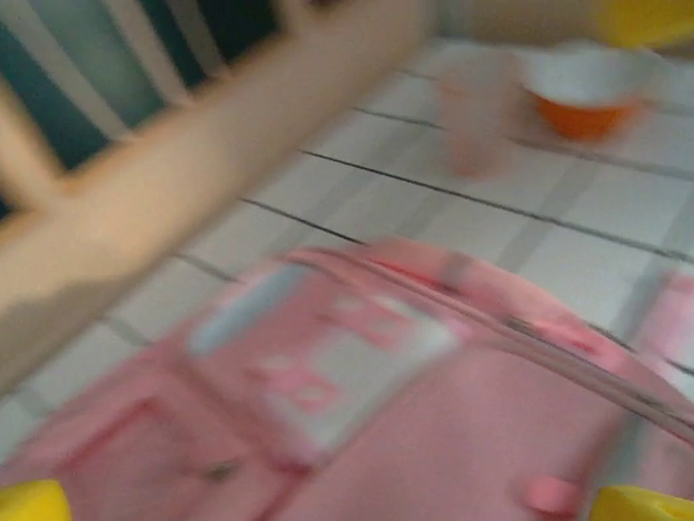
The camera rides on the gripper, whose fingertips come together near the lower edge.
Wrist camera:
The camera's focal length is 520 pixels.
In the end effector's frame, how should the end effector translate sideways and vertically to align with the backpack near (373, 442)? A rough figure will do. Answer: right 2 centimetres, then down 9 centimetres
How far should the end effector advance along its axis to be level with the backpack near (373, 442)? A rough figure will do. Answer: 13 centimetres
